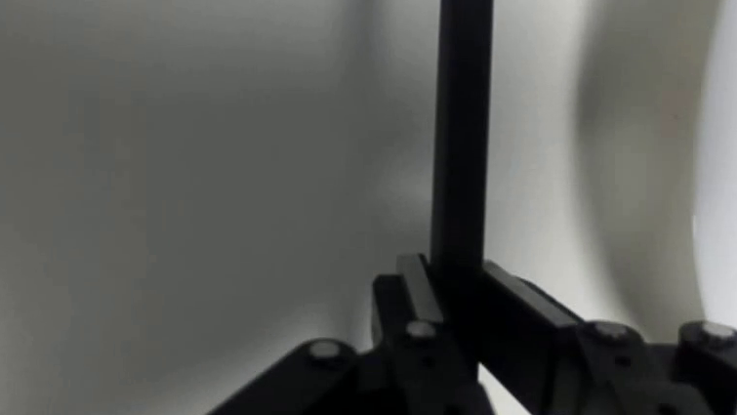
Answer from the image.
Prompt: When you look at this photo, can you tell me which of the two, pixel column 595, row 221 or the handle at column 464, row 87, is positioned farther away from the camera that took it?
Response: Pixel column 595, row 221, I'd say.

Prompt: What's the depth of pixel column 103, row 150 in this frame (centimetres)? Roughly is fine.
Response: Close to 19 centimetres.

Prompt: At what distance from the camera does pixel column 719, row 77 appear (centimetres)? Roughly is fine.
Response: The depth is 19 centimetres.

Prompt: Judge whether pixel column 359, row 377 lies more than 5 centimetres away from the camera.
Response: yes

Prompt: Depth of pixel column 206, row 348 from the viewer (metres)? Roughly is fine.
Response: About 0.21 metres.

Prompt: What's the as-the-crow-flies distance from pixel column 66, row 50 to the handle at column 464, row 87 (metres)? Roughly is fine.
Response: Just about 0.11 metres.

